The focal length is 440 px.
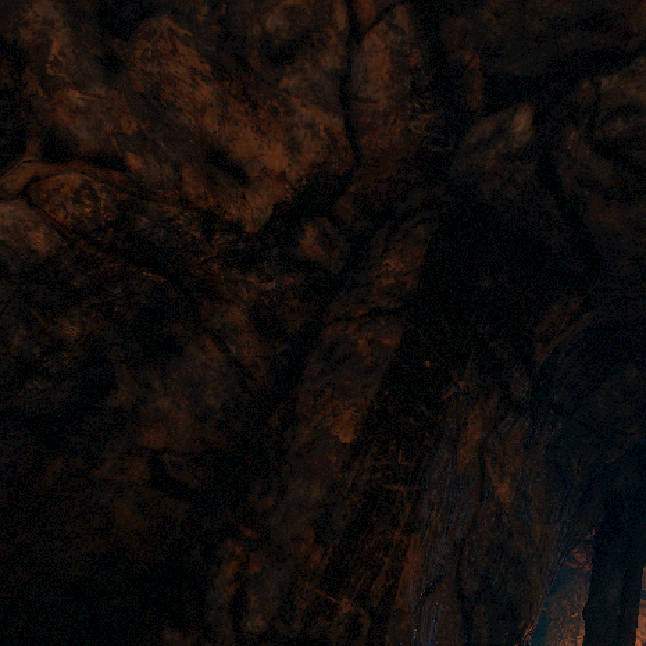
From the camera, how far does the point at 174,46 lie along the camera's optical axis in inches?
144

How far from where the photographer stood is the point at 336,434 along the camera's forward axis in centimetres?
301

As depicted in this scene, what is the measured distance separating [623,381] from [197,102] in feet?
17.1

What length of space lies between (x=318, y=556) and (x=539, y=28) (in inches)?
165

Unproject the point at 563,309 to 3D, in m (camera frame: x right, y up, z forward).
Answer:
(2.34, 0.12, 4.17)

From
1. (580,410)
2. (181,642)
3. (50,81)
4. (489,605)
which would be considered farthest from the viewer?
(580,410)

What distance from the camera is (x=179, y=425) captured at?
3.54 meters

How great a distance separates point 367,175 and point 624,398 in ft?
12.9

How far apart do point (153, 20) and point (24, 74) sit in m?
1.09

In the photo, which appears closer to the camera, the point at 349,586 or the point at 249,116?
the point at 349,586

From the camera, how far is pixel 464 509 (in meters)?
3.73

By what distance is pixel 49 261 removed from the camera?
2.83 metres

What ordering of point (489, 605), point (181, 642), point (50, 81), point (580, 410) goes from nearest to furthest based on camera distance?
point (181, 642) → point (50, 81) → point (489, 605) → point (580, 410)

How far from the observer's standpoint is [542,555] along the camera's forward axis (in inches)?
177

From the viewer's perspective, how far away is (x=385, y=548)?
9.24 ft

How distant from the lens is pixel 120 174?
9.93 feet

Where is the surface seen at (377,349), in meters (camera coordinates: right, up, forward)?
(0.42, -0.21, 3.36)

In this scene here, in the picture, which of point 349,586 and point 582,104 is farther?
point 582,104

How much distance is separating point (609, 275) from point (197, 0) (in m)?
4.24

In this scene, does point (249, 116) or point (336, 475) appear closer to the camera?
point (336, 475)

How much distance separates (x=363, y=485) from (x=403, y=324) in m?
1.24

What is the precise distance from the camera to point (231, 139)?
3758mm

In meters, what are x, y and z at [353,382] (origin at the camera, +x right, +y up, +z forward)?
(0.24, -0.45, 3.25)
